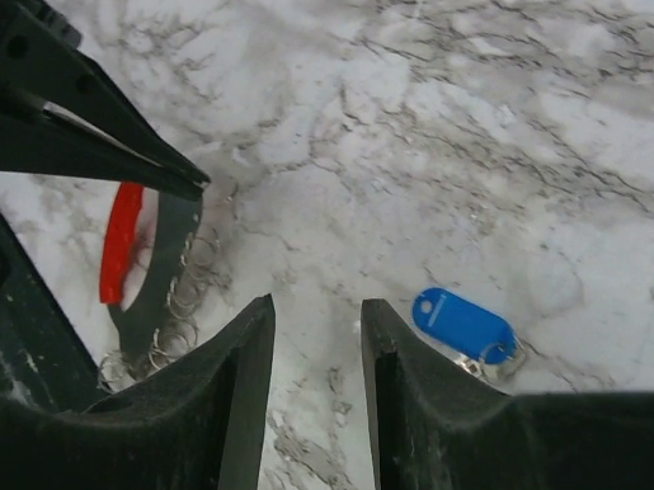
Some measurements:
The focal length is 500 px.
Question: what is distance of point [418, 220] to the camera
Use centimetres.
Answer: 24.2 centimetres.

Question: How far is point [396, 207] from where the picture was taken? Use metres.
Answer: 0.249 metres.

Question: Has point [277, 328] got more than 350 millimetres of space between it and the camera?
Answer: No.

